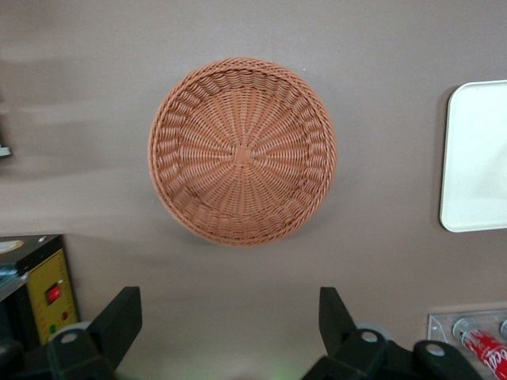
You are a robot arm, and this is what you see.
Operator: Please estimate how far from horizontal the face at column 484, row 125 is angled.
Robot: 0°
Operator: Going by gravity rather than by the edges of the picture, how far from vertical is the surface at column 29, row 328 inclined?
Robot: 13°
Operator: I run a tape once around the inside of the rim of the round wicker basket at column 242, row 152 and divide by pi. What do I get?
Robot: 275 millimetres
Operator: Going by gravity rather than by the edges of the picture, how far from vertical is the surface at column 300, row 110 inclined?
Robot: 34°
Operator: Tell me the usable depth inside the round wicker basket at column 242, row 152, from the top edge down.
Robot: 45 millimetres
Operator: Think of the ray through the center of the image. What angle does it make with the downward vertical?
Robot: 13°
